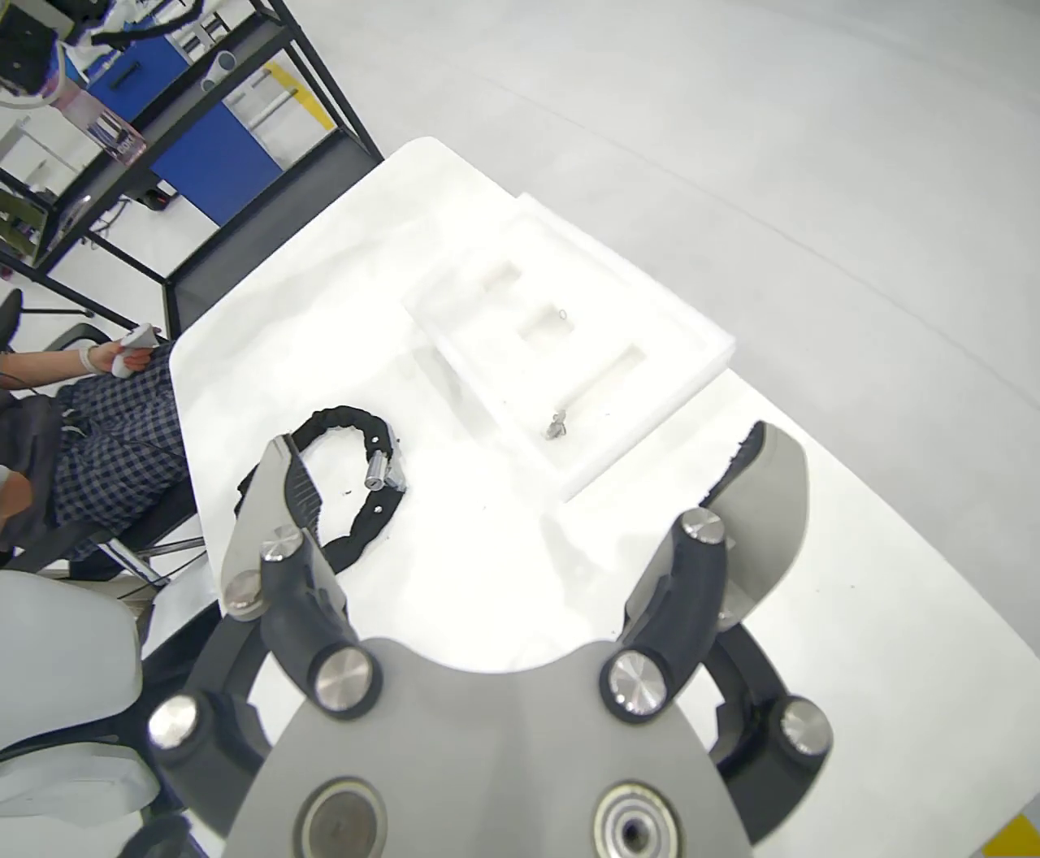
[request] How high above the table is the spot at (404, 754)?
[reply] 0.306m.
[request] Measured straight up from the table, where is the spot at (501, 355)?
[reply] 0.032m.
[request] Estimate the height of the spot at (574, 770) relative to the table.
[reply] 0.300m.
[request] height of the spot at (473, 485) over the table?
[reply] 0.000m.
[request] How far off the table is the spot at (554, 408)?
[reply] 0.031m.
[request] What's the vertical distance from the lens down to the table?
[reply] 0.361m.
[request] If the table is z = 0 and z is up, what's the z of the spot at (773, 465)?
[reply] 0.268m.
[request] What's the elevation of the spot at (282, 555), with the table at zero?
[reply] 0.293m.
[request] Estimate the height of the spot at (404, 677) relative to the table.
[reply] 0.301m.
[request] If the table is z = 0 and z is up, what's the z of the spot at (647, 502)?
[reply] 0.000m.
